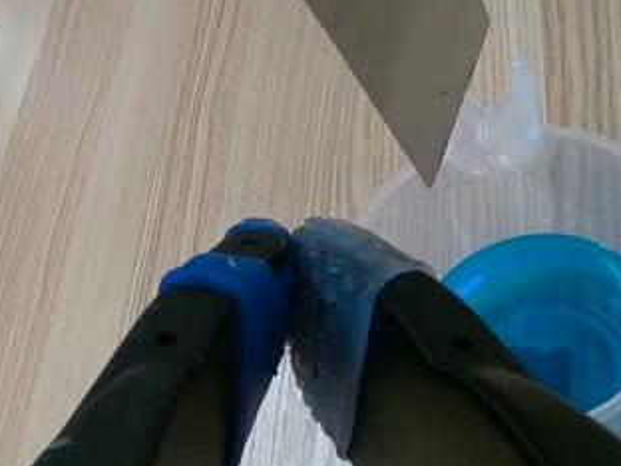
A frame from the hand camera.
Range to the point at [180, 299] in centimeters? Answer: 10.2 centimeters
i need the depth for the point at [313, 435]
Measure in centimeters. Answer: 30.5 centimeters
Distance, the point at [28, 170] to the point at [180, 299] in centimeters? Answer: 39.9 centimeters
